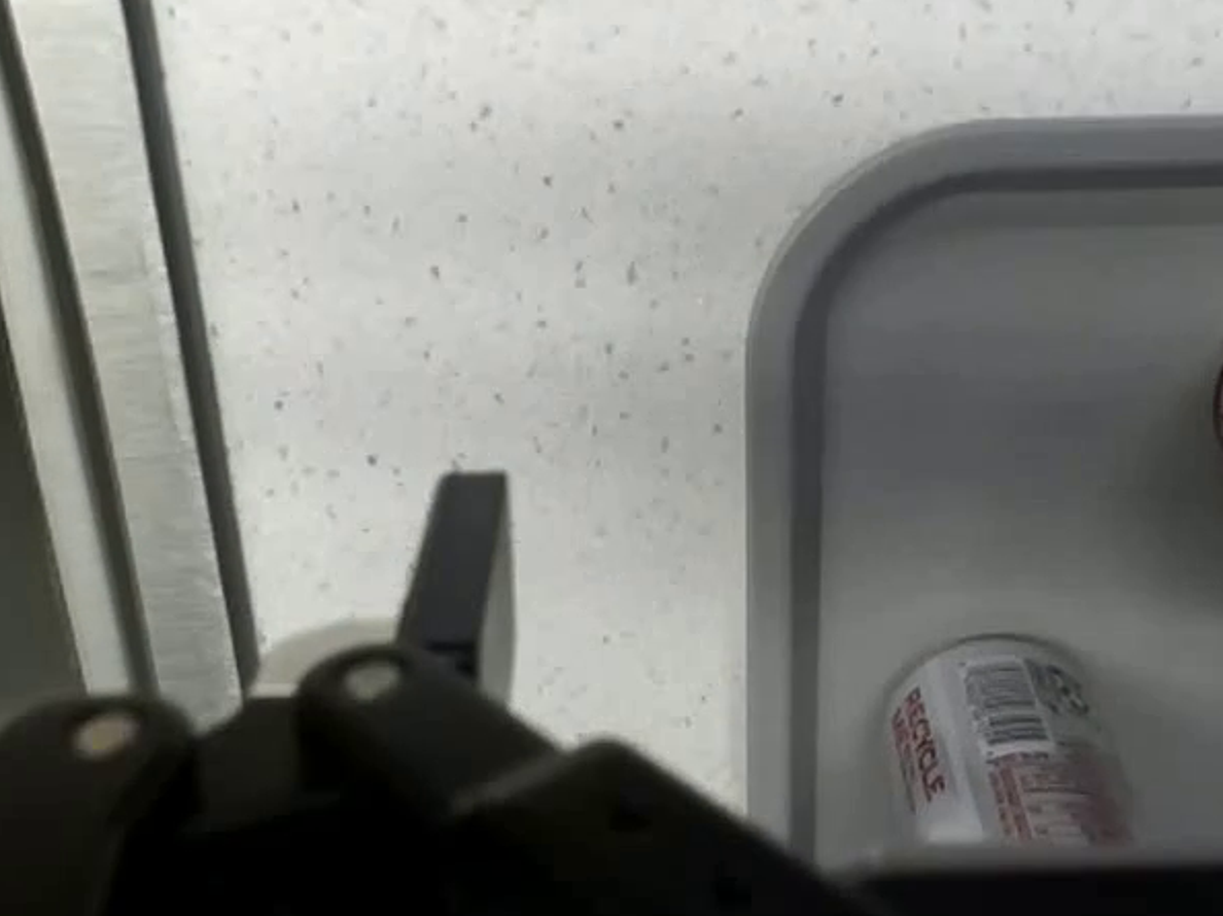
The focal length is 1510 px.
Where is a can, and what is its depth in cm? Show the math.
Pixel: (1007, 768)
Endpoints: (888, 741), (1110, 741)
Apparent span = 1110 - 888 = 222 px
Physical span ~ 5.4 cm
Depth = focal length * physical span / apparent span = 1510 * 5.4 / 222 = 36.7 cm
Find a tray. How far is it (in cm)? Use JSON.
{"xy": [1018, 280], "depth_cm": 36.8}
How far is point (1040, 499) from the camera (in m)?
0.388
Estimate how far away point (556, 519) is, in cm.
39.4
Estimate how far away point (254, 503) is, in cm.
39.4
